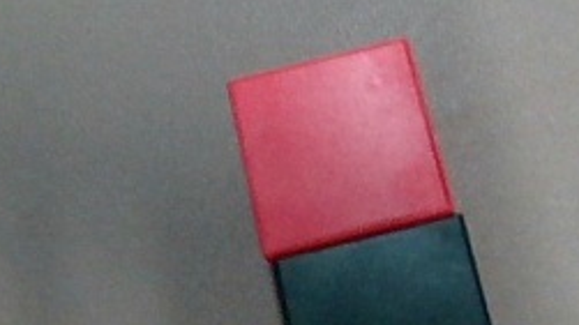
Tell me the distance from the viewpoint to the red cube. Answer: Maybe 15.3 centimetres.
is the red cube thinner than 6.9 centimetres across Answer: Yep.
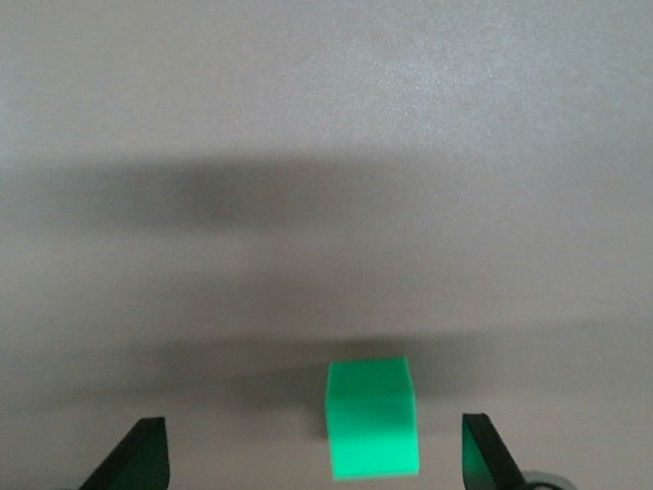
Tell me the distance from the viewpoint to the bright green cube. Answer: Maybe 19.8 centimetres.
is the bright green cube thinner than 2 centimetres across Answer: Nope.
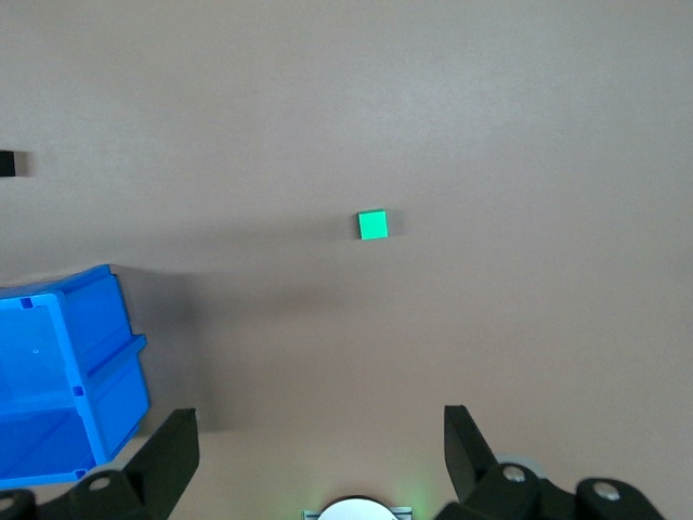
Tell me the distance from the viewpoint to the green cube. Answer: Maybe 56.0 centimetres.
is the green cube thinner than 1.9 centimetres across Answer: Nope.
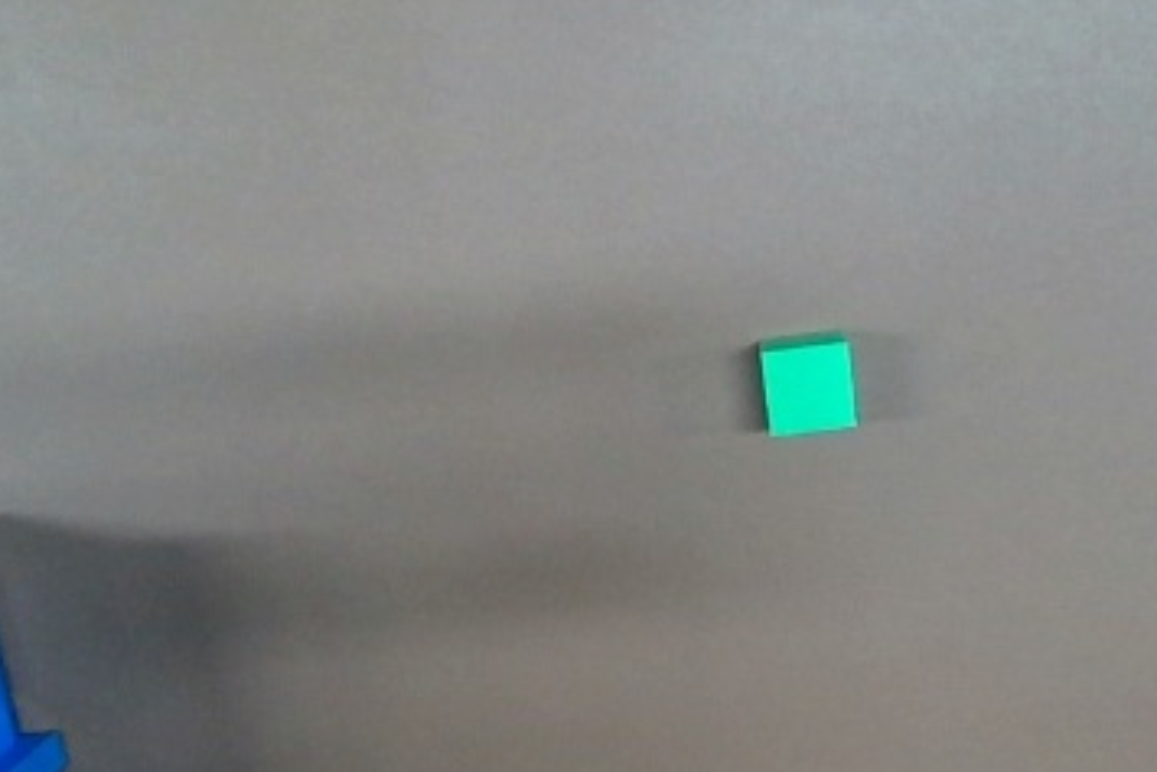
Tell me the distance from the viewpoint to the bright green cube. Answer: Maybe 50.7 centimetres.
